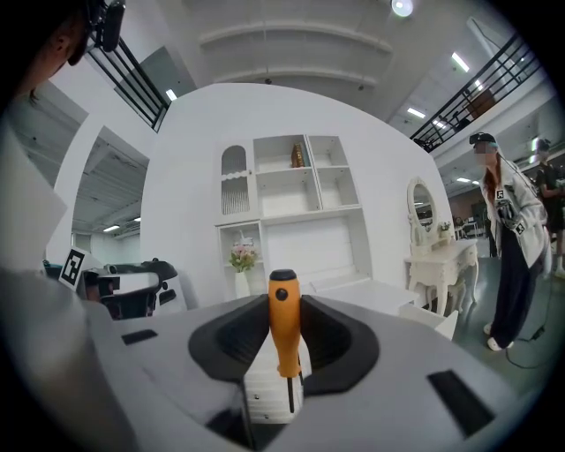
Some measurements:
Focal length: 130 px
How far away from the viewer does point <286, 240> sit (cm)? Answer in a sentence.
Measured from the camera, point <286, 240> is 103.6cm away.
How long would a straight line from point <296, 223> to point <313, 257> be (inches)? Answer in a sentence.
The actual distance between point <296, 223> and point <313, 257> is close to 11.9in.
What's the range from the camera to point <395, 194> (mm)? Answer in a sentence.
Relative to the camera, point <395, 194> sits at a depth of 1145mm.
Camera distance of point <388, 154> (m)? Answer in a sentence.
From the viewpoint of this photo, point <388, 154> is 1.227m away.
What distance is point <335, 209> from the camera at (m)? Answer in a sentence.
In camera coordinates, point <335, 209> has a depth of 0.842m.
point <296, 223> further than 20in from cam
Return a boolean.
True
